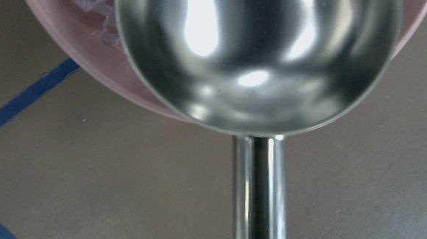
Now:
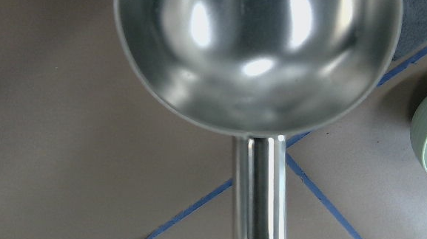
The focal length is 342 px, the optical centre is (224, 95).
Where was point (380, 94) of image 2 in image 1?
out of view
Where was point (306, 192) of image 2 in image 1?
out of view
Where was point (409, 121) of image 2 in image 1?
out of view
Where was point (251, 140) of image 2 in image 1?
moved
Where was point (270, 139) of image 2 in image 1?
moved
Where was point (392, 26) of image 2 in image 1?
moved
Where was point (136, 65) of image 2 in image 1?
moved
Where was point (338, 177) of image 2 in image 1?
out of view
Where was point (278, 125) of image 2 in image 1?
on the gripper
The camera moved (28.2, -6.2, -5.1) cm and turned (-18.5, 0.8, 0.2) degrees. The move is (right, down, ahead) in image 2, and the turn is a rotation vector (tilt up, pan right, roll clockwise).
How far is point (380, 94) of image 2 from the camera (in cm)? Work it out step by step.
Same point in image 1: out of view, so can't triangulate
Depth by eye ~ 39.3 cm
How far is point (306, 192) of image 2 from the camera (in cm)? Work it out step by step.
Same point in image 1: out of view, so can't triangulate
Depth by eye ~ 44.9 cm
